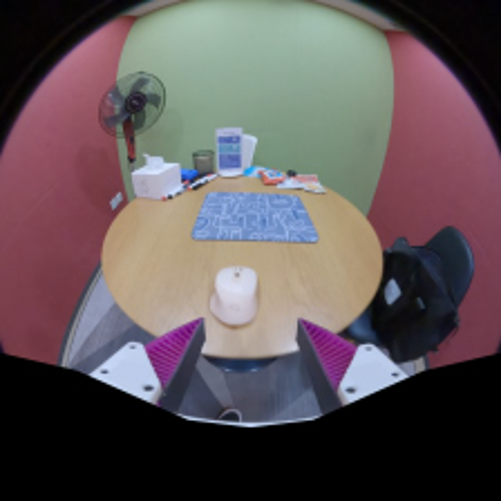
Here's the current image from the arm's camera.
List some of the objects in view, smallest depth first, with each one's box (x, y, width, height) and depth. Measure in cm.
1. blue patterned mat: [192, 192, 126, 50]; 50.6 cm
2. white tissue box: [132, 163, 49, 36]; 54.9 cm
3. orange snack packet: [259, 170, 27, 16]; 68.9 cm
4. white wall socket: [110, 192, 13, 18]; 144.5 cm

